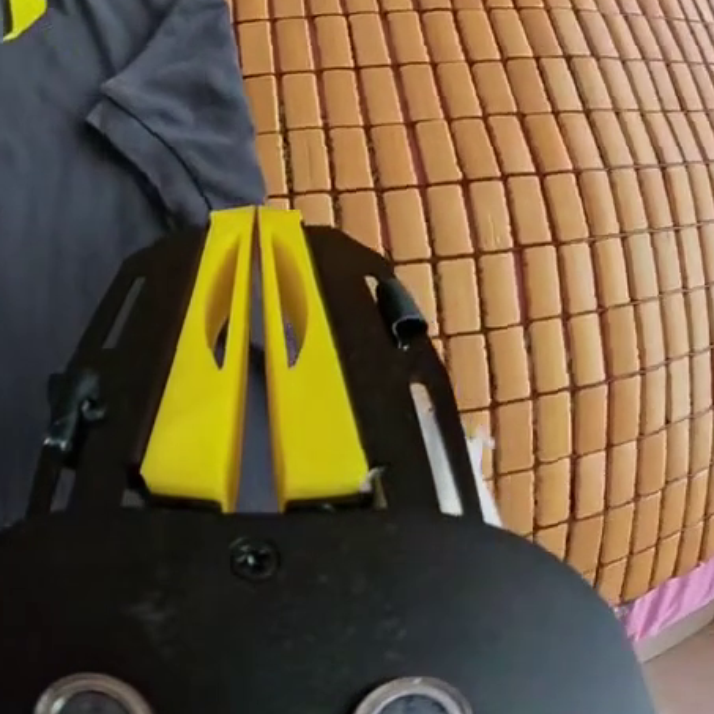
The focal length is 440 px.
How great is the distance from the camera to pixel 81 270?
0.22 m

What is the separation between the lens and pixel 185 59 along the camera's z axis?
0.22 m

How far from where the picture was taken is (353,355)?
8.2 centimetres

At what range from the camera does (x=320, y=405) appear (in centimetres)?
7.5

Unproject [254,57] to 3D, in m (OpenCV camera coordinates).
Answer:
(-0.058, -0.182, 0.224)

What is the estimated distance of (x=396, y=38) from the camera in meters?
0.23

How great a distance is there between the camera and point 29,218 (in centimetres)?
21.9

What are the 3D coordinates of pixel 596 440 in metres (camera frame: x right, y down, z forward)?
(0.147, 0.059, 0.264)

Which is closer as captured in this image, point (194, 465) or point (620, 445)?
point (194, 465)

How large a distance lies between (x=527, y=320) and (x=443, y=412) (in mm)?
195

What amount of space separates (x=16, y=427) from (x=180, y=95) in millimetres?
236

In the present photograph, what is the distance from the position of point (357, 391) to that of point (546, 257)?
0.698 ft

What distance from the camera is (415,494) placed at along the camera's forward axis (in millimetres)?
68

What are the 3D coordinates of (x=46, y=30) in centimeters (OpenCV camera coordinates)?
(-22.2, -22.5, 20.3)

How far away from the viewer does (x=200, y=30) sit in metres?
0.21

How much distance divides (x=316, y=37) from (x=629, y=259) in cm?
24.6

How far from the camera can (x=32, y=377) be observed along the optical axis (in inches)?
8.83

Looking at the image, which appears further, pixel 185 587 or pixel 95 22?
pixel 95 22

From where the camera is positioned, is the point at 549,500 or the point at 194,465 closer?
the point at 194,465

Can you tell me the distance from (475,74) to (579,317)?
0.16 meters

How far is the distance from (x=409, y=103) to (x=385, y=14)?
0.07 metres
